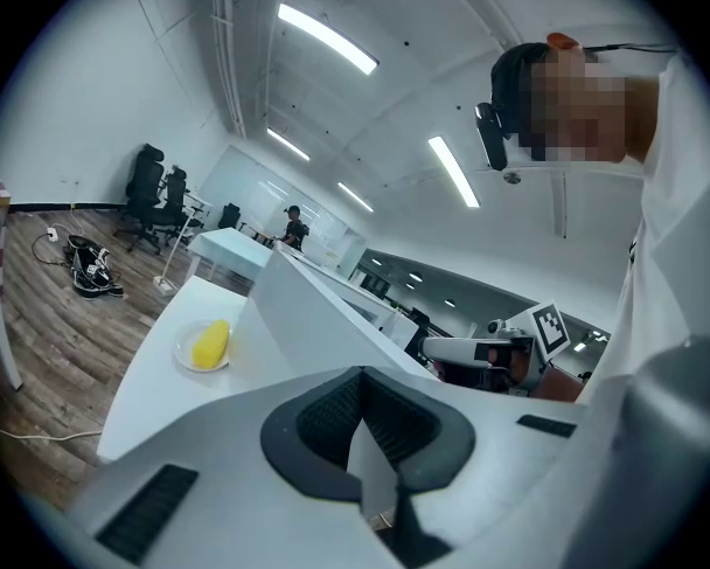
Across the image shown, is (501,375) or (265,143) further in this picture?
(265,143)

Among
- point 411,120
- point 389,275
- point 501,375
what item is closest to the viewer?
point 501,375

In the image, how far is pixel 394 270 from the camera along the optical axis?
564.6cm

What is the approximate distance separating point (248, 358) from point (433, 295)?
521.8 centimetres

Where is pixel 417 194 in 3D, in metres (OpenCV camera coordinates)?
(1.636, -2.378, 4.173)

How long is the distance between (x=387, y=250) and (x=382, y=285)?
1.133 m

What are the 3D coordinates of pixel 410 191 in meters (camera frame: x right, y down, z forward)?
(1.458, -2.483, 4.203)

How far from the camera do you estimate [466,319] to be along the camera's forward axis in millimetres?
4158

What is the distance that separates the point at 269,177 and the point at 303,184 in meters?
1.012

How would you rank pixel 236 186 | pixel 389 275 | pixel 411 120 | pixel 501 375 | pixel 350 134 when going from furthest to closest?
1. pixel 389 275
2. pixel 236 186
3. pixel 350 134
4. pixel 411 120
5. pixel 501 375

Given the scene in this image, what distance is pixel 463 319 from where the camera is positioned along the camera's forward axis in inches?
166.26

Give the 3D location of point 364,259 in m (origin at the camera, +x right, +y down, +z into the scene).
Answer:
(0.348, -0.869, 6.154)

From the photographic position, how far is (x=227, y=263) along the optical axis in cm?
109.2

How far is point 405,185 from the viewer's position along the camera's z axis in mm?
4088

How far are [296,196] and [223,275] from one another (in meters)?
3.364

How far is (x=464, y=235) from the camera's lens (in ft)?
11.594

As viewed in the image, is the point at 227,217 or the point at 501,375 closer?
the point at 501,375

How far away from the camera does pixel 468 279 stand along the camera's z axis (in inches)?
131.51

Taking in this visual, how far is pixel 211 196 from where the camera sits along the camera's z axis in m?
3.694

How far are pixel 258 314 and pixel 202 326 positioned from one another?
0.252 m

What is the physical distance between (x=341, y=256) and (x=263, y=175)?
3.453m

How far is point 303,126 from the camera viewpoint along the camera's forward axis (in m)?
3.456
